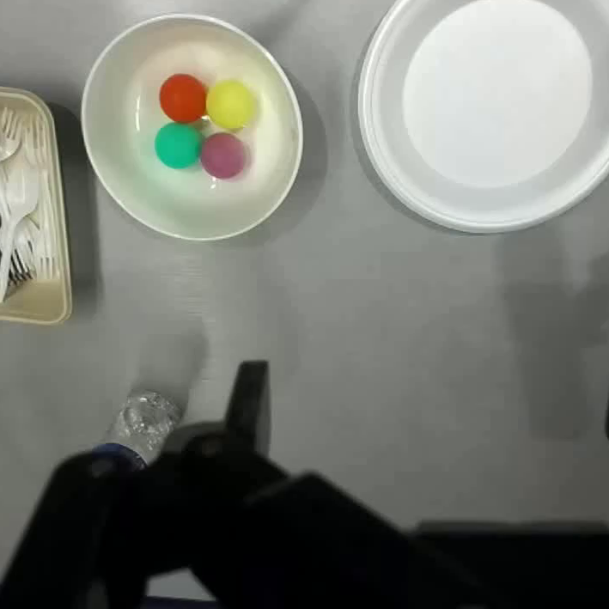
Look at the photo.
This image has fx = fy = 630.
| range to the white bowl | 0.554 m. |
| the green ball @ 179,145_width | 0.039 m. |
| the purple ball @ 226,155 aperture needed | 0.039 m. |
| the red ball @ 182,98 measured width | 0.038 m. |
| the yellow ball @ 231,104 width (real) | 0.042 m. |
